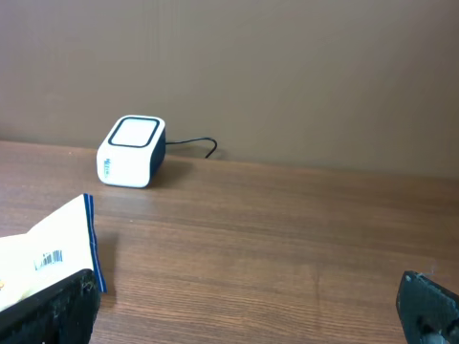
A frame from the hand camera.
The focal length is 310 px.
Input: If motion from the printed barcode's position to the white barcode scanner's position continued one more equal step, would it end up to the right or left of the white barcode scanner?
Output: Right
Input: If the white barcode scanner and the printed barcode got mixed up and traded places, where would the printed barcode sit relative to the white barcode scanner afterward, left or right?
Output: Right
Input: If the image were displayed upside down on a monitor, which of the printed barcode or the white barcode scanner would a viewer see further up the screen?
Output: The printed barcode
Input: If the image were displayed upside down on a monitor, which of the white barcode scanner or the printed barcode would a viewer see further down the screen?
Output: The white barcode scanner
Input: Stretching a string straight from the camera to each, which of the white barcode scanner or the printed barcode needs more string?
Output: The white barcode scanner
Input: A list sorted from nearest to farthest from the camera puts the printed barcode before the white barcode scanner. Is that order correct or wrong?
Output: Correct
